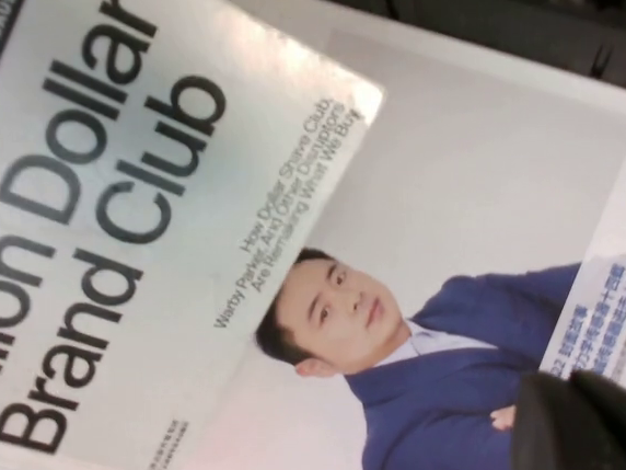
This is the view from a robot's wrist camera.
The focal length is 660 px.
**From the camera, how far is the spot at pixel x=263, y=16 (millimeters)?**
~312mm

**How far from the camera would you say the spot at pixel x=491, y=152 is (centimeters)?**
~27.9cm

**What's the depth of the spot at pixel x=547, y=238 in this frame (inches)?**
~10.6in

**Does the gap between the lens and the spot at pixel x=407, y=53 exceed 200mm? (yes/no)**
yes

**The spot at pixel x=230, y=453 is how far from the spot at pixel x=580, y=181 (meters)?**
~0.183m

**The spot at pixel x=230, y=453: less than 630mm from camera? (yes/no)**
yes

